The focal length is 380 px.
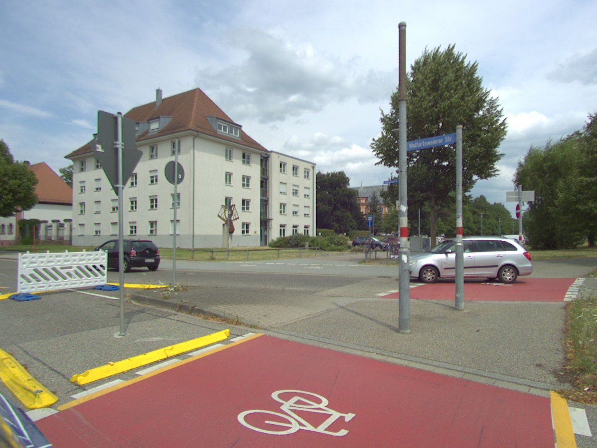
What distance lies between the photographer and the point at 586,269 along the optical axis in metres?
16.8

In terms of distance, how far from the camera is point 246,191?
45.4 meters

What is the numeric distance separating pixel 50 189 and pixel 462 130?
75.3 metres

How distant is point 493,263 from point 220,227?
1319 inches

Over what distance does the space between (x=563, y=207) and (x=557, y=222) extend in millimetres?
5158

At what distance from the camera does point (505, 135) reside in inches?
763

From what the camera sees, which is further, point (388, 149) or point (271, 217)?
point (271, 217)

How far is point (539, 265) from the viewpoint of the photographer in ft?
38.1

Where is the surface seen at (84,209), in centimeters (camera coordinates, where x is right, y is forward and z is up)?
(-2775, 5077, 186)

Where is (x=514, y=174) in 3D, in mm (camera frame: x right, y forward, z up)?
(22835, 39291, 5117)

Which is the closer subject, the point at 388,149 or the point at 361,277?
the point at 361,277

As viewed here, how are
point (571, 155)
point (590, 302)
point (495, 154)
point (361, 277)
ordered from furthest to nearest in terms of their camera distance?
1. point (571, 155)
2. point (495, 154)
3. point (361, 277)
4. point (590, 302)

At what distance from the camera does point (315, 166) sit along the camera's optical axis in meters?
58.4

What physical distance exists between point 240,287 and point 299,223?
43047 mm

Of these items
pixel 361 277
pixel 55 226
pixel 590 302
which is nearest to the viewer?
pixel 590 302

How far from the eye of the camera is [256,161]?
47.0 meters

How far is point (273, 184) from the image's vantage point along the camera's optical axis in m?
49.6

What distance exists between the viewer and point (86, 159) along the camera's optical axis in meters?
50.3

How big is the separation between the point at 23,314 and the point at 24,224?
64.6m

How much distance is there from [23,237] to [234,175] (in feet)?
130

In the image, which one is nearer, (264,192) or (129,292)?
(129,292)

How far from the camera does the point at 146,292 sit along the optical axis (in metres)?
9.38

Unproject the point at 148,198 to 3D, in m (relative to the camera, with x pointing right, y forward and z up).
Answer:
(-16.42, 42.68, 2.73)
